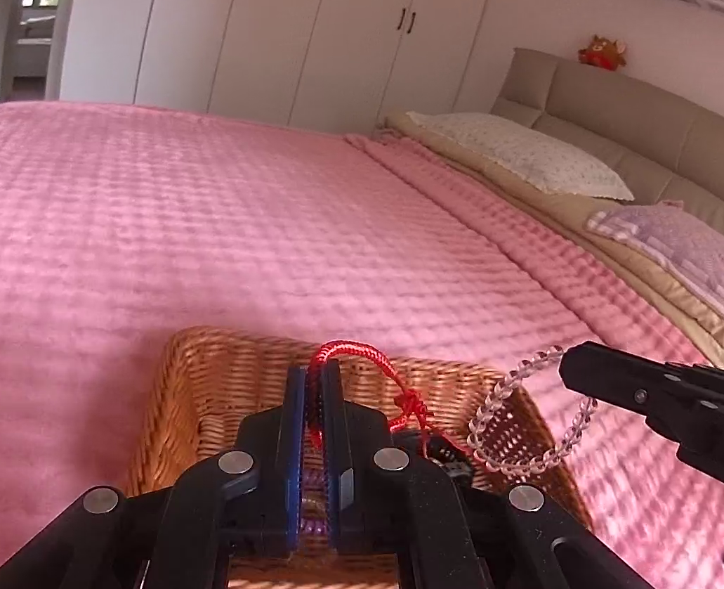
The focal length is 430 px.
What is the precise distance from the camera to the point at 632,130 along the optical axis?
125.7cm

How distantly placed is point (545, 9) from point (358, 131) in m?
1.212

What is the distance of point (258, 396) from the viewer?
0.308 m

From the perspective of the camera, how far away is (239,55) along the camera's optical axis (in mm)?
1673

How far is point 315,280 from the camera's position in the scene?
51.5 centimetres

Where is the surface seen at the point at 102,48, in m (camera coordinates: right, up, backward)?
(-1.070, 1.032, -1.360)

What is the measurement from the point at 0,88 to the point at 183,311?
3.727 meters

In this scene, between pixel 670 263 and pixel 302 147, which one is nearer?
pixel 670 263

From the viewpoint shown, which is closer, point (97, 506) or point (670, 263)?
point (97, 506)

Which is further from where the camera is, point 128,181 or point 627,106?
point 627,106

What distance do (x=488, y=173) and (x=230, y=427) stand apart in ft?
3.524

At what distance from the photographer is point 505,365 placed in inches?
19.19

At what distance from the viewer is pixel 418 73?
83.10 inches

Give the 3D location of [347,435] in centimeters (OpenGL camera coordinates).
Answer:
(-0.3, -3.0, -9.0)

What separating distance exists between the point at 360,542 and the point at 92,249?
0.455 metres

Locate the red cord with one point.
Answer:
(365, 360)

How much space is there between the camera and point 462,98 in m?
2.284

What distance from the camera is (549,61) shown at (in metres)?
1.535
